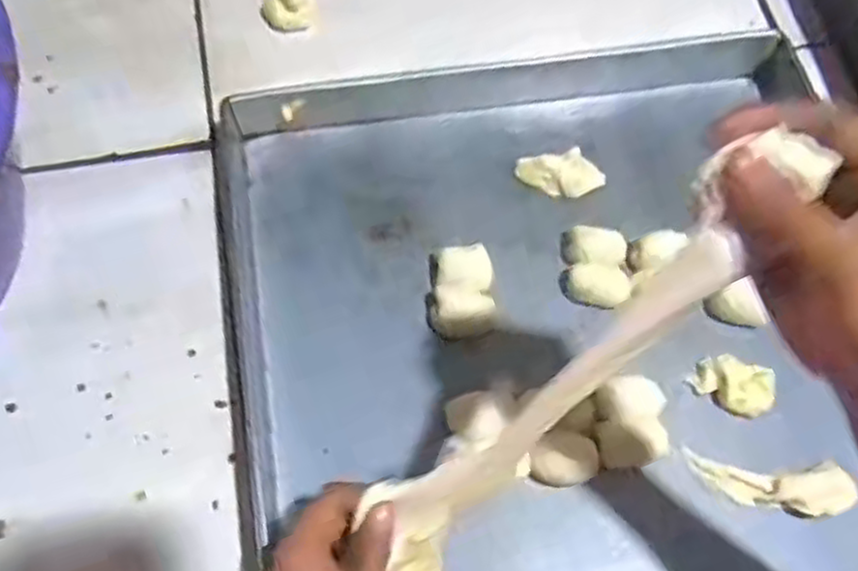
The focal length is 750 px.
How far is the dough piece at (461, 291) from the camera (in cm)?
55.2
